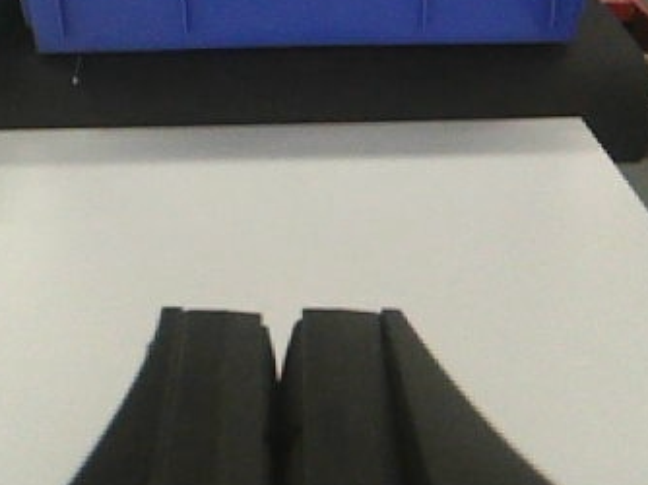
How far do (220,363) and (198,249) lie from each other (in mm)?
477

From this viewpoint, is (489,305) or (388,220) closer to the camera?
(489,305)

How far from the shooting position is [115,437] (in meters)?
0.095

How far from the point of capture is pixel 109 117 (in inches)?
28.75

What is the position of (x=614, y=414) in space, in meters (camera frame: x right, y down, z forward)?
(0.129, 0.075, 0.448)

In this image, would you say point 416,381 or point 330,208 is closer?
point 416,381

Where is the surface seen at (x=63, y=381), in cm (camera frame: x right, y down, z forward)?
(-12.6, 6.6, 47.0)

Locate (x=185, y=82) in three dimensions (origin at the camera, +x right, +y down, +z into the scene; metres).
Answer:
(-0.110, -0.126, 0.742)

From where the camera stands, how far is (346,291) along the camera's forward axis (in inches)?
21.08

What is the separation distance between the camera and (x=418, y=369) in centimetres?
10.6

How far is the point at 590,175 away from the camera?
65.1 centimetres

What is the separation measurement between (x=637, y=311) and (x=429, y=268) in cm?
11.2

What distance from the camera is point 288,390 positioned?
0.102 m

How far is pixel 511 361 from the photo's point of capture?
1.579 ft

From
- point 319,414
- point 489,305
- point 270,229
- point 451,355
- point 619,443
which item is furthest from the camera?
point 270,229

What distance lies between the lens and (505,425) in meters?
0.443

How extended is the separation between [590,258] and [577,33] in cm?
28.4

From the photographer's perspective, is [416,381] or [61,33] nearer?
[416,381]

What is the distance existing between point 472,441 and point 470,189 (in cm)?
55.3

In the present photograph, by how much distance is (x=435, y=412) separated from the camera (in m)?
0.098

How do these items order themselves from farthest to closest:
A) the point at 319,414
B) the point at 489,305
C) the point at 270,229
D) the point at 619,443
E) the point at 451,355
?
the point at 270,229 → the point at 489,305 → the point at 451,355 → the point at 619,443 → the point at 319,414

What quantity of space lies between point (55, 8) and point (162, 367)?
2.263 feet

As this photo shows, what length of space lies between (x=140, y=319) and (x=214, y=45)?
310 millimetres
